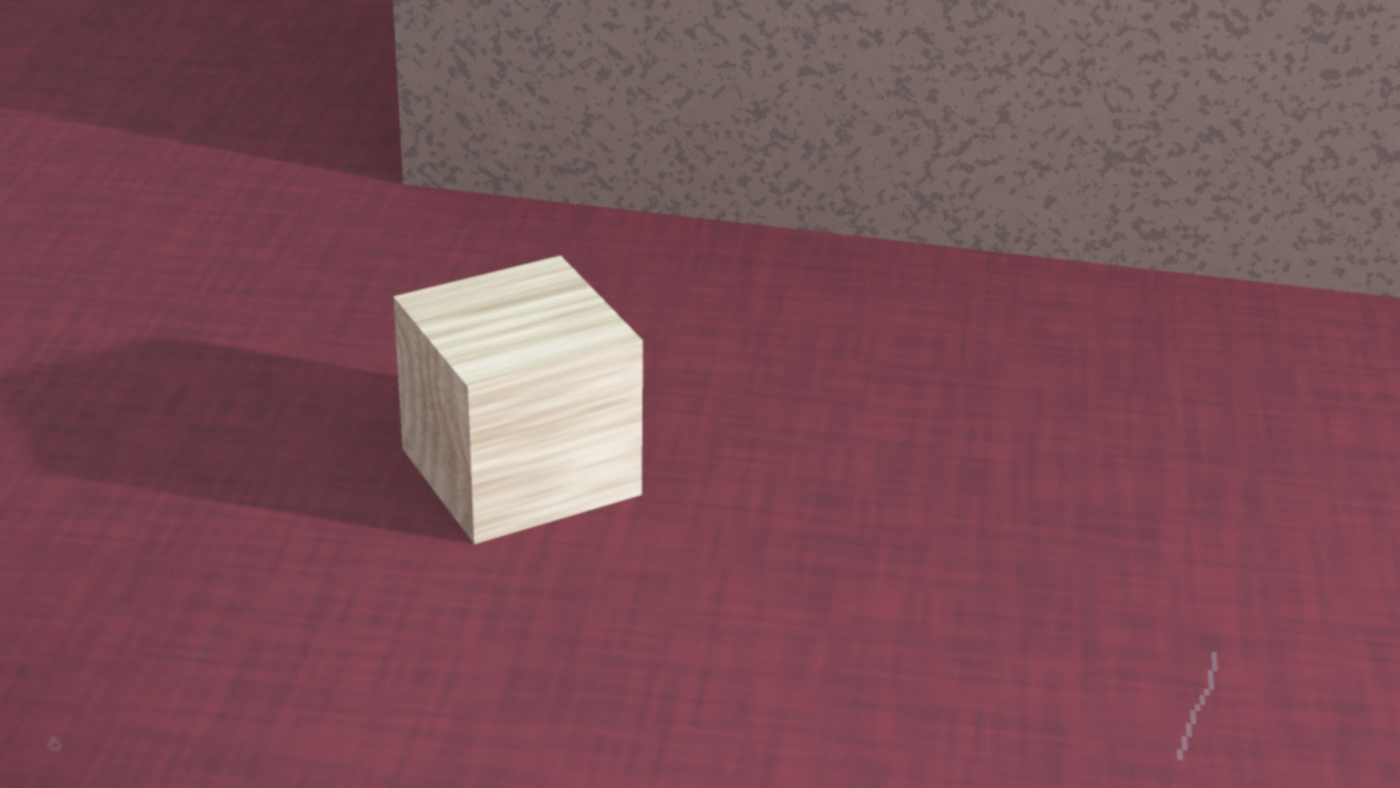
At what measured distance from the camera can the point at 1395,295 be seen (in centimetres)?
38.5

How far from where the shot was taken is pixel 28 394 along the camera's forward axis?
0.352 meters

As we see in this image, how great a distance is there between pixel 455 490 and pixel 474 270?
0.229 feet

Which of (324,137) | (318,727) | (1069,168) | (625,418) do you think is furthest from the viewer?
(324,137)

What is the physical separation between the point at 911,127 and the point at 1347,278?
0.076 m

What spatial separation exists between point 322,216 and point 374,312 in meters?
0.034

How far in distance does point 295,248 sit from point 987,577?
138 mm

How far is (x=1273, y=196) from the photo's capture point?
0.380 meters

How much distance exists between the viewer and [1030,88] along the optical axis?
37.8 centimetres

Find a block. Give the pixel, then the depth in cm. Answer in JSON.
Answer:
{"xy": [519, 397], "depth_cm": 31.4}

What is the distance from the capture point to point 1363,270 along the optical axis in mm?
383

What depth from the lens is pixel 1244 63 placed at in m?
0.368

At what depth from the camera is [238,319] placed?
0.372 m

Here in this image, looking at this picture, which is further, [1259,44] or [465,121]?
[465,121]

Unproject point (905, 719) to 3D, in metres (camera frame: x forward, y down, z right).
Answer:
(0.295, 0.041, 0.026)

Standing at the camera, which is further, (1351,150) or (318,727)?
(1351,150)

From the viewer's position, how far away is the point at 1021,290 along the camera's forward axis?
384 millimetres

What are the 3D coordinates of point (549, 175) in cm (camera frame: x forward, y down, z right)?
(40.4, -3.8, -2.6)
